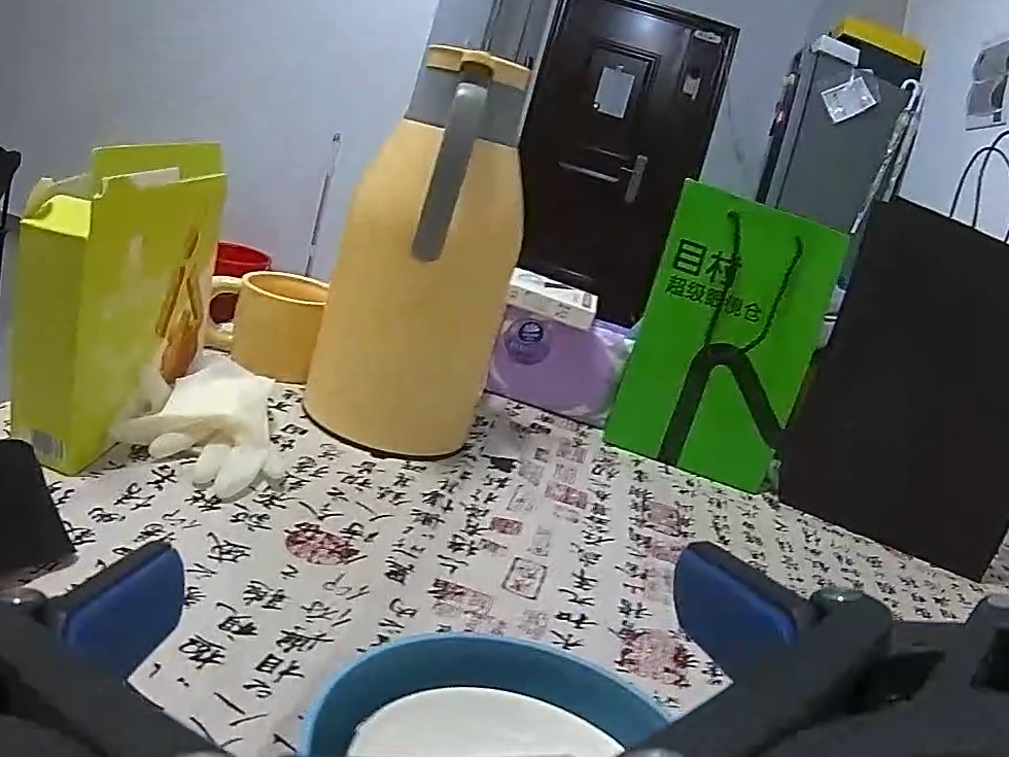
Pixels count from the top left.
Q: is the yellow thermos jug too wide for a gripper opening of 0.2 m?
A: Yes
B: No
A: B
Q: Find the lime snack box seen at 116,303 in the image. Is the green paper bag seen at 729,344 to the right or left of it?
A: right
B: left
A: A
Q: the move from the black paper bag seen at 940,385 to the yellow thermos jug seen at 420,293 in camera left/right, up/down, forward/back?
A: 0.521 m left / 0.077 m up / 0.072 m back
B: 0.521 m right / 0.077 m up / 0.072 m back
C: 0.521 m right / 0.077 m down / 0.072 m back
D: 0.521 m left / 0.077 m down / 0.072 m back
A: A
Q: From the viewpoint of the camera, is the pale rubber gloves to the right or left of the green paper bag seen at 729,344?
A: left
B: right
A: A
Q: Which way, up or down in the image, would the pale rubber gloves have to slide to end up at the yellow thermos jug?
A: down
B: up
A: B
